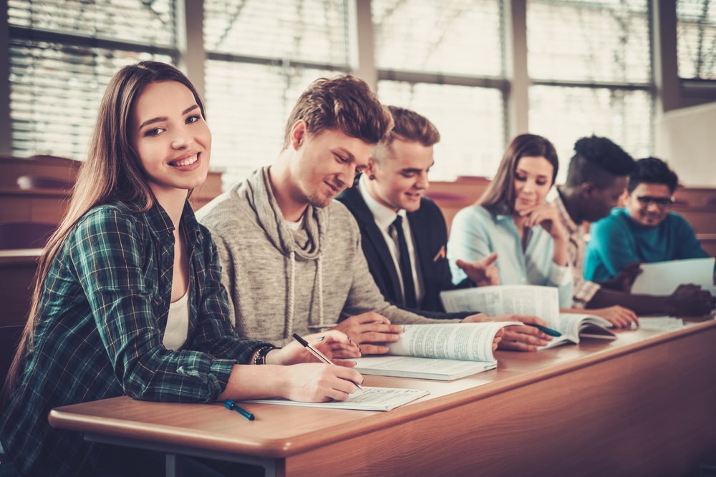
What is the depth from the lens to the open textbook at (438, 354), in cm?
126.2
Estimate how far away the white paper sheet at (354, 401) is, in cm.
90.2
